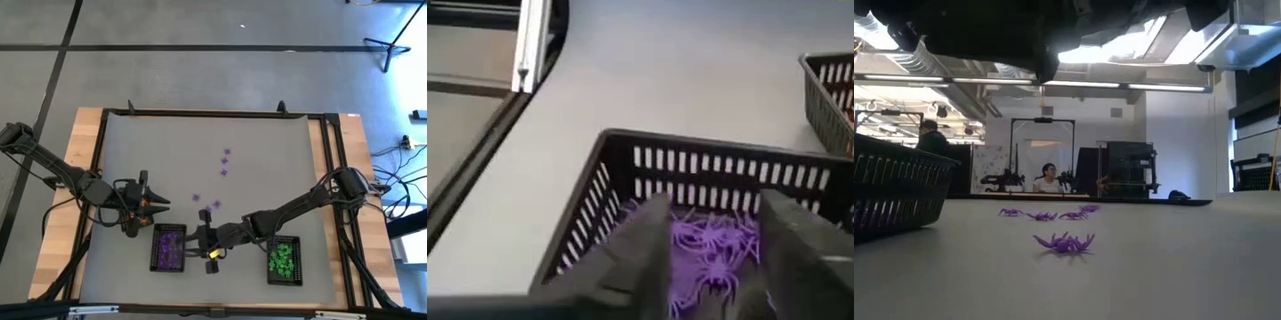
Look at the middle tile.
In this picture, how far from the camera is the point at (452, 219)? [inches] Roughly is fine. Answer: 11 in
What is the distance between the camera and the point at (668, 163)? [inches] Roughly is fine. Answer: 10 in
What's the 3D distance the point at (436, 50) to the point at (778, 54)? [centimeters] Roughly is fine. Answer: 211 cm
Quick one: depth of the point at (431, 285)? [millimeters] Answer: 246 mm
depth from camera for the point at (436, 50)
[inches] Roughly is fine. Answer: 83 in
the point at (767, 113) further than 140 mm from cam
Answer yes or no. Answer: Yes
